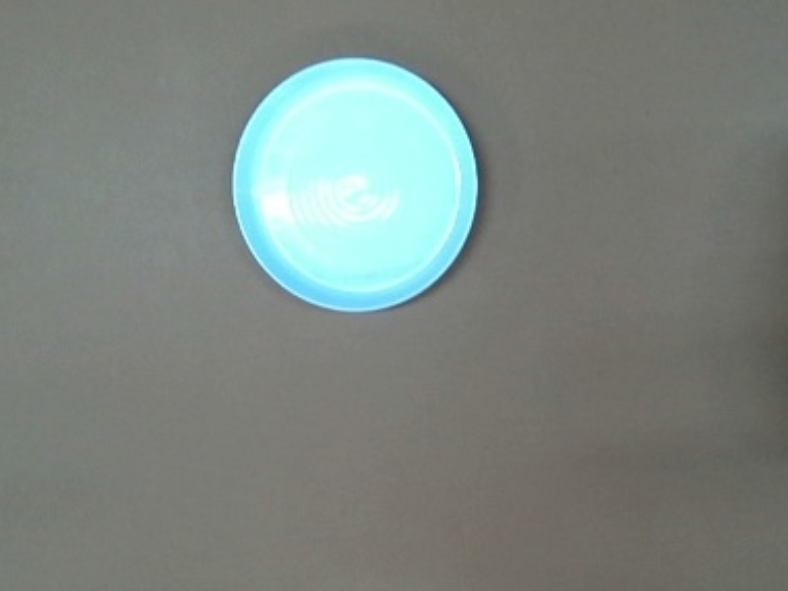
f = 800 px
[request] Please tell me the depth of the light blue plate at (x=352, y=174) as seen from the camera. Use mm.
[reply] Somewhere near 608 mm.
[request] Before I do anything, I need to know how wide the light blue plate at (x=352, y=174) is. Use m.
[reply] 0.182 m wide.
